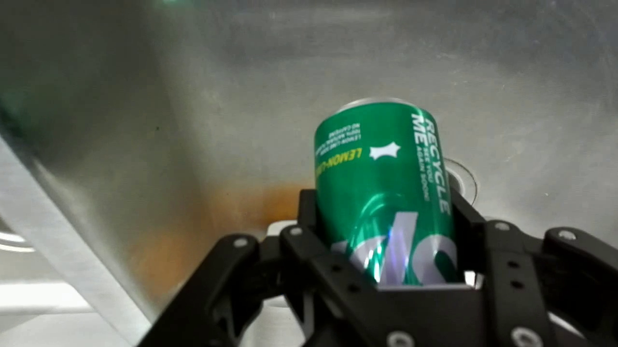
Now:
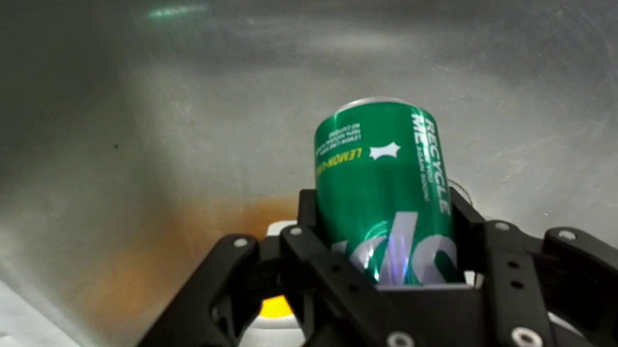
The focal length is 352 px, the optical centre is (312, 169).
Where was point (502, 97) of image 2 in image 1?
[503, 82]
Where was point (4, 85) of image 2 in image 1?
[81, 70]
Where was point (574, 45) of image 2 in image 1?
[567, 32]
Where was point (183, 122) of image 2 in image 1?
[210, 108]
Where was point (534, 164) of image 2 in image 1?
[534, 145]
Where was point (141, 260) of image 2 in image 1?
[177, 231]
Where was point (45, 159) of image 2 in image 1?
[108, 134]
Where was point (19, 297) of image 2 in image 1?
[91, 250]
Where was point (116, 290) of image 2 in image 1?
[159, 255]
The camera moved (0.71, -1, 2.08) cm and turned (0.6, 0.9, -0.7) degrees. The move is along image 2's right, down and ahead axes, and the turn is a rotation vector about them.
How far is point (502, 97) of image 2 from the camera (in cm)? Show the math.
In image 1: (503, 82)
Lens distortion: small
With the camera's turn undone = (503, 82) rotated by (-0.6, -0.9, 0.7) degrees = (496, 89)
Shift in y = 89 - 97 = -8 px, too small to triangulate
Depth: about 21.5 cm
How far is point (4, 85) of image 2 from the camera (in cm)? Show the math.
In image 1: (81, 70)
Lens distortion: small
With the camera's turn undone = (81, 70) rotated by (-0.6, -0.9, 0.7) degrees = (75, 70)
Shift in x = 75 - 4 = 71 px
Pixels from centre = 75 - 312 = -237 px
Depth = (focal length * move right - pixels from centre * move ahead) / shift = (352 * 0.71 - (-237) * 2.08) / 71 = (249.92 - (-492.96)) / 71 = 742.88 / 71 = 10.5 cm
